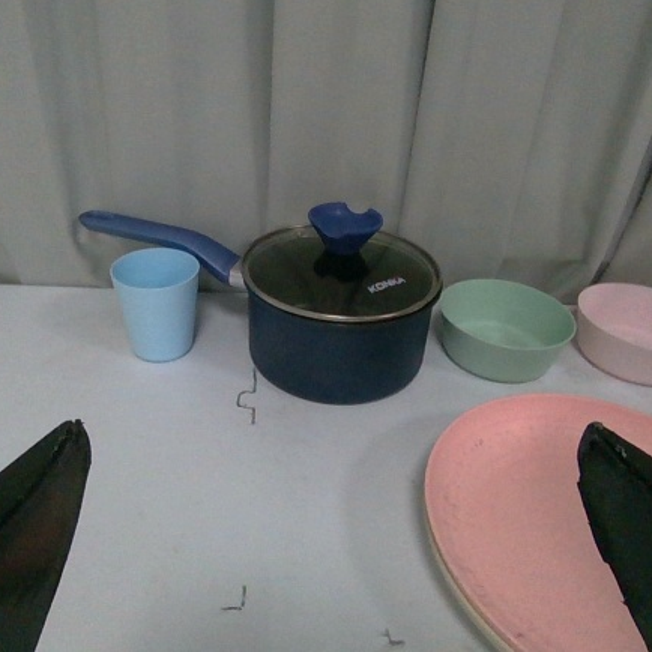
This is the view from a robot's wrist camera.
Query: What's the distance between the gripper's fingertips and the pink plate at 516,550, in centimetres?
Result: 33.5
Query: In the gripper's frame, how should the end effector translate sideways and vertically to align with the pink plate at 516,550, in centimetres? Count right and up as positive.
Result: 14.7, -25.2
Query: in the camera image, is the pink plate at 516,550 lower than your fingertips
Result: yes
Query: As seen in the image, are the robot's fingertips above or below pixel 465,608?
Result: above
